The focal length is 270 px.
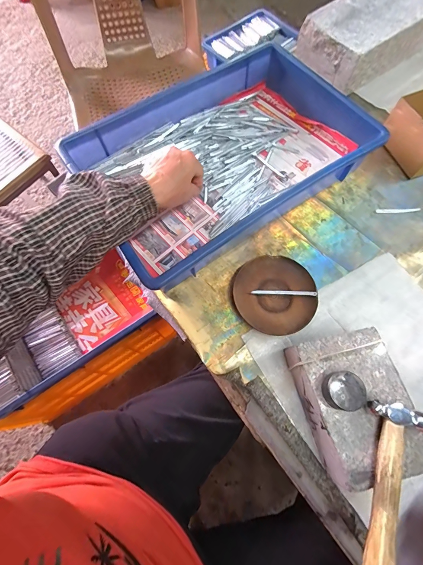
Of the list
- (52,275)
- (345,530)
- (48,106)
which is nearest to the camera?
(52,275)

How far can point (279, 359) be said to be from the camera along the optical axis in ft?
1.209

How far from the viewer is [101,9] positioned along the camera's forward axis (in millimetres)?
701

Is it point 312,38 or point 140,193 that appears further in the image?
point 312,38

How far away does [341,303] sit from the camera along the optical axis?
0.392 m

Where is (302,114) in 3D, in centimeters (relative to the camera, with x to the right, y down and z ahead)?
(16.9, -31.1, 50.9)

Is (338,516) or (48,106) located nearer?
(338,516)

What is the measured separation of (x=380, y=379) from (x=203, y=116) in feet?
1.614

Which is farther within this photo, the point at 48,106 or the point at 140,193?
the point at 48,106

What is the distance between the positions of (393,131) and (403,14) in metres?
0.238

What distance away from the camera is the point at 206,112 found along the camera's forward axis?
0.501 meters

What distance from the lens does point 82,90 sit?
0.725m

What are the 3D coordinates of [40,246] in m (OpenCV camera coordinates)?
(-0.167, -0.035, 0.268)

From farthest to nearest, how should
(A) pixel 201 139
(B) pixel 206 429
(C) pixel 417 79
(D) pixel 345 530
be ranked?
(C) pixel 417 79 → (A) pixel 201 139 → (B) pixel 206 429 → (D) pixel 345 530

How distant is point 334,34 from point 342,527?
0.734m

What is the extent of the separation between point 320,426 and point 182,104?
52.4cm

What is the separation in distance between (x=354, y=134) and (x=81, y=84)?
70.0 cm

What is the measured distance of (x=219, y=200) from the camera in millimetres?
453

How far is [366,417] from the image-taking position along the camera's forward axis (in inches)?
11.37

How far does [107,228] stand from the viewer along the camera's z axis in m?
0.297

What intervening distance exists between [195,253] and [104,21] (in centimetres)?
79.2

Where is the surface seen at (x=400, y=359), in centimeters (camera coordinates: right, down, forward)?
(25.1, 10.3, 36.5)

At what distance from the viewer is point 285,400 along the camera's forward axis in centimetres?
35.3
